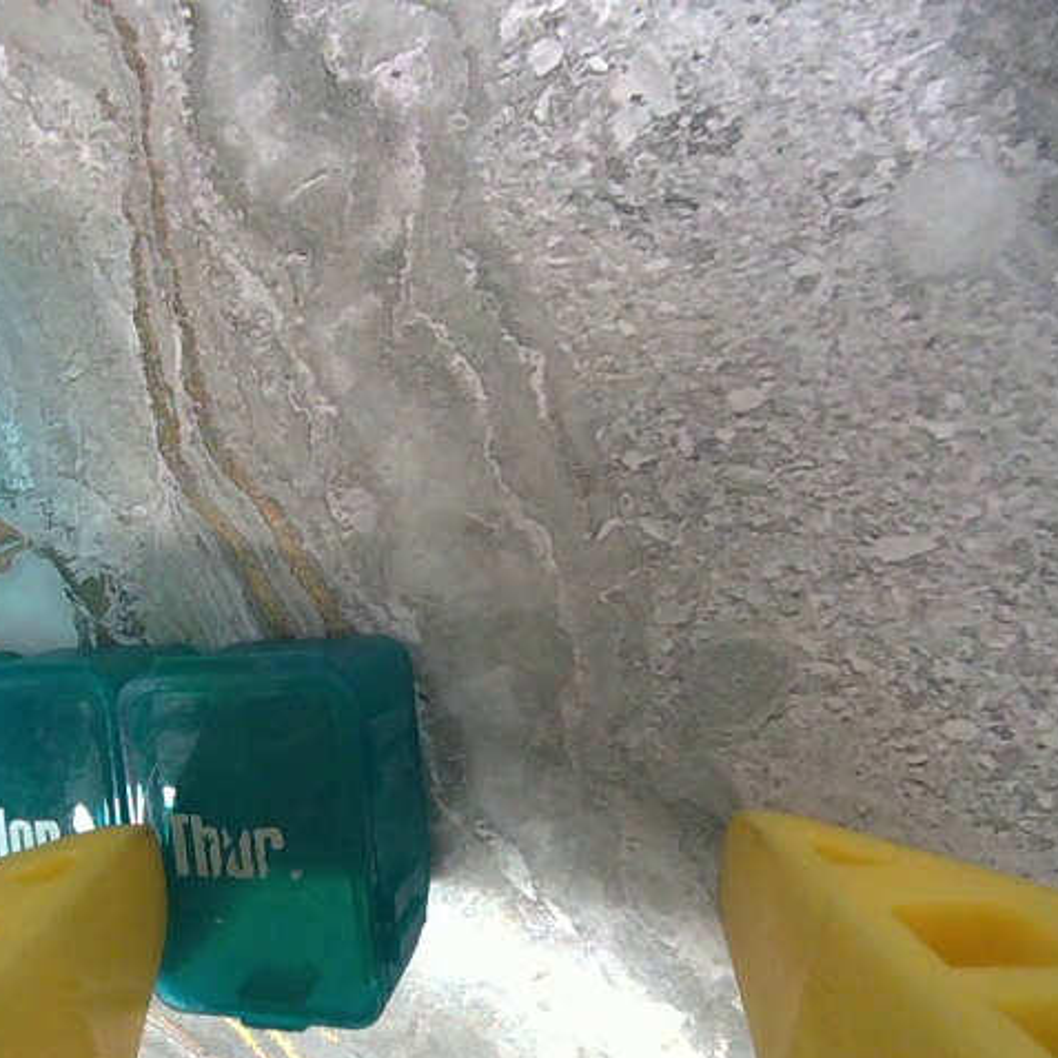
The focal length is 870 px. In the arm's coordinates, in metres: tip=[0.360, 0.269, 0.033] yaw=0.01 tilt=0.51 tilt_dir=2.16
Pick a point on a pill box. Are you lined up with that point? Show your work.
Pill box: pixel (200, 810)
Where the gripper would land: (479, 813)
Offset right in the picture ≈ -0.023 m
Offset up in the picture ≈ 0.007 m
Picture right, in the arm's axes = (cos(yaw), sin(yaw)) = (cos(0.01), sin(0.01)) = (1.000, 0.010)
Picture up, in the arm's axes = (-sin(yaw), cos(yaw)) = (-0.010, 1.000)
Move = offset right * picture right + offset up * picture up = -0.023 * (1.000, 0.010) + 0.007 * (-0.010, 1.000) = (-0.023, 0.007) m
New position = tip + move = (0.360, 0.269) + (-0.023, 0.007) = (0.337, 0.276) m
Length of the move = sqrt((-0.023)^2 + 0.007^2) = 0.024 m
Lined up (within 0.02 m)? 0.024 >= 0.02, so no
